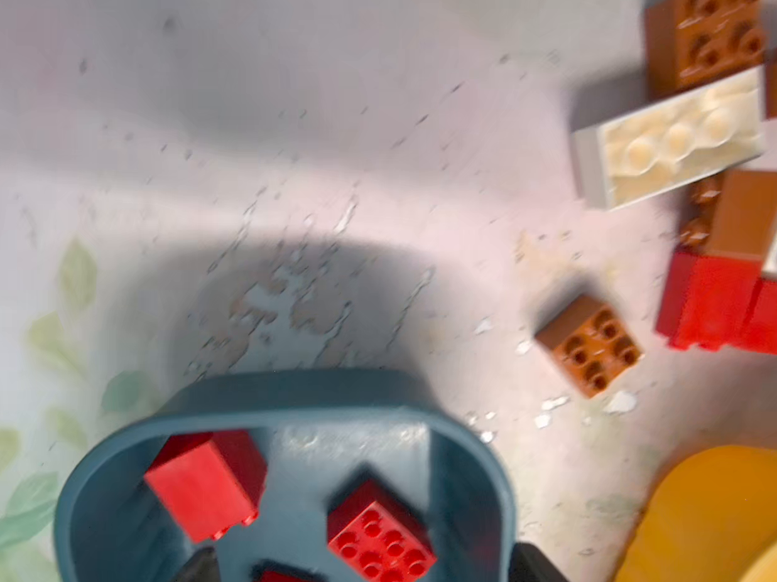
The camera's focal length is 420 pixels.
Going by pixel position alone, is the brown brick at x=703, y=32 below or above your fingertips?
above

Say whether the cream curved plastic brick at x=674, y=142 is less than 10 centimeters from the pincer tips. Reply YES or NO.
NO

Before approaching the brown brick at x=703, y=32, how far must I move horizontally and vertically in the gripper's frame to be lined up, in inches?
right 5.1 inches, up 4.2 inches

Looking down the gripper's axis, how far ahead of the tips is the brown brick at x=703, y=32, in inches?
roughly 4.9 inches

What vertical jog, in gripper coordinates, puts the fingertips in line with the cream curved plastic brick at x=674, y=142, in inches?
up 2.8 inches

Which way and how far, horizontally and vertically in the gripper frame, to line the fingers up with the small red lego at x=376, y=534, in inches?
right 0.3 inches, down 3.5 inches

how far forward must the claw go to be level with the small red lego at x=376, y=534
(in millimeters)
roughly 77 millimeters

